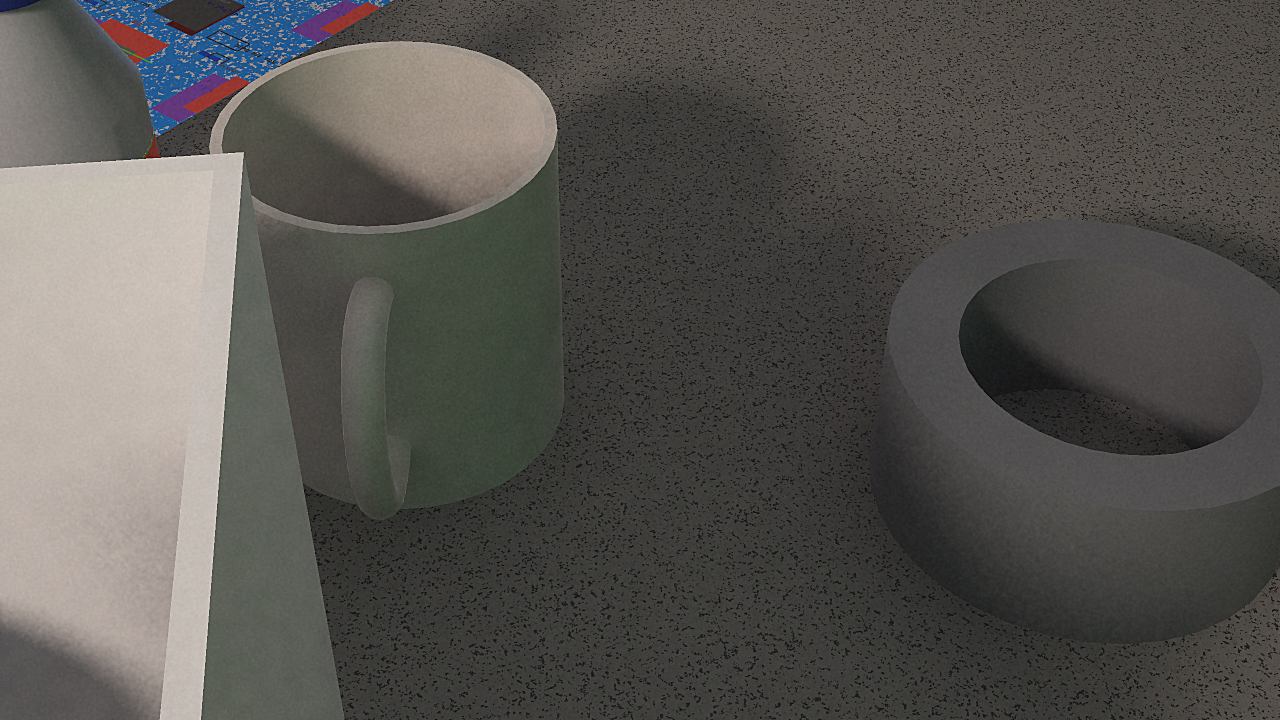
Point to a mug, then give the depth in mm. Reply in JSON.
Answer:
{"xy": [408, 279], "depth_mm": 389}

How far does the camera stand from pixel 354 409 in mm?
371

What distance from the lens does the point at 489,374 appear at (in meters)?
0.420

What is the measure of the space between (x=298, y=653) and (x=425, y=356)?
13.5 centimetres

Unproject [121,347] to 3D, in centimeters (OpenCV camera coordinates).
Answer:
(-8.8, -0.2, 27.9)

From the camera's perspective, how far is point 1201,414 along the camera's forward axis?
0.452m

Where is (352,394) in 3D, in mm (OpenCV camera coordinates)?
(-65, 8, 370)

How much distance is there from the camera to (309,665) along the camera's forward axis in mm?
297

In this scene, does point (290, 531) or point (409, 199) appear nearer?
point (290, 531)

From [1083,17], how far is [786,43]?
0.392ft

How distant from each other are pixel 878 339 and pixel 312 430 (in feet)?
0.566

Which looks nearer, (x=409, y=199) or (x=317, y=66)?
(x=317, y=66)

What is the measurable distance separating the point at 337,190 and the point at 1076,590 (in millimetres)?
228

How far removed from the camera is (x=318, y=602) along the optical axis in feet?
1.061

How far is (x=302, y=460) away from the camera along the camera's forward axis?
0.440 m

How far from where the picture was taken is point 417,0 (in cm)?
64.5

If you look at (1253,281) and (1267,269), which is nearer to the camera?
(1253,281)

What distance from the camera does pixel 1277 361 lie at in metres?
0.416
